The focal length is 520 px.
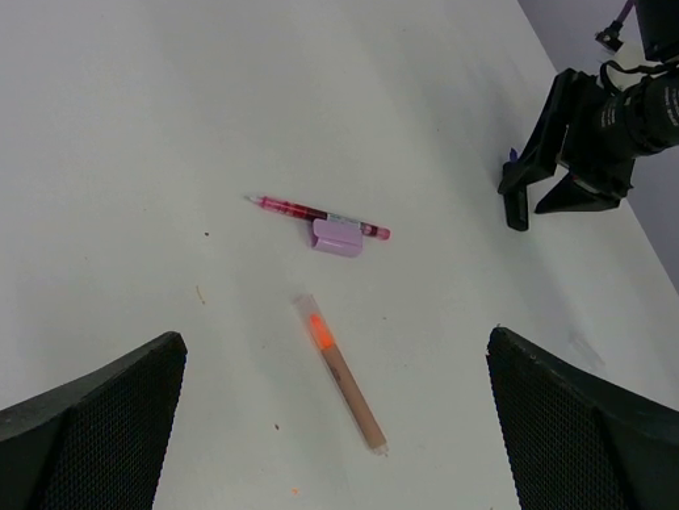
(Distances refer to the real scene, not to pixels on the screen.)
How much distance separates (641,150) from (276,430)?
1.177 feet

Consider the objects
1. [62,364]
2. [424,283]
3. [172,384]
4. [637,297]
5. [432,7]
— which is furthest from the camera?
[432,7]

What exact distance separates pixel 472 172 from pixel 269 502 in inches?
14.50

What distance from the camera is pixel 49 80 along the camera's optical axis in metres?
0.34

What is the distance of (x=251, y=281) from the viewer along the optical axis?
1.166 feet

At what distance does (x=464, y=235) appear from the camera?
48.1cm

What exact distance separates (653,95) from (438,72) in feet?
0.78

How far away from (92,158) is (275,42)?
208mm

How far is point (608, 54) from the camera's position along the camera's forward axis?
1.580 ft

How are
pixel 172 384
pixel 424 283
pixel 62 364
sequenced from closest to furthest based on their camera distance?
pixel 172 384 → pixel 62 364 → pixel 424 283

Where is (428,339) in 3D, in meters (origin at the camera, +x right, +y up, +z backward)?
(0.071, -0.068, -0.410)

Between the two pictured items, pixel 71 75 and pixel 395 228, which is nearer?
pixel 71 75

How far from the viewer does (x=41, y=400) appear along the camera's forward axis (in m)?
0.10

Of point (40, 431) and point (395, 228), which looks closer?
point (40, 431)

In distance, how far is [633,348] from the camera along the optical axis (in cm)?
53.9

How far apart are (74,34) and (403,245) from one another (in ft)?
0.96

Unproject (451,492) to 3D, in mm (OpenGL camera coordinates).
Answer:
(80, -171, -362)

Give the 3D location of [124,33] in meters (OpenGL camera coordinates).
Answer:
(-0.162, 0.166, -0.390)

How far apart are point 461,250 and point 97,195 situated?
0.995ft

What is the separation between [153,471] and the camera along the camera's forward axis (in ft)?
0.40

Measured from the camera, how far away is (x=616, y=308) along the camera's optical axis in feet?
1.82

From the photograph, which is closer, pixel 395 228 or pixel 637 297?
pixel 395 228

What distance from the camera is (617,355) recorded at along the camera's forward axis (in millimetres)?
522
